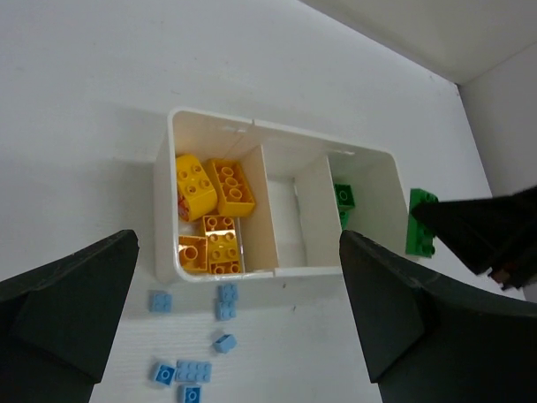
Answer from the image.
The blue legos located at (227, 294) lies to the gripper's left.
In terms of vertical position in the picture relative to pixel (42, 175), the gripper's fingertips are further down.
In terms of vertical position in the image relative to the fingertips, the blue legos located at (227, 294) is further down.
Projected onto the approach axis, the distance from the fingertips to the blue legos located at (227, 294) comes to 59 mm.
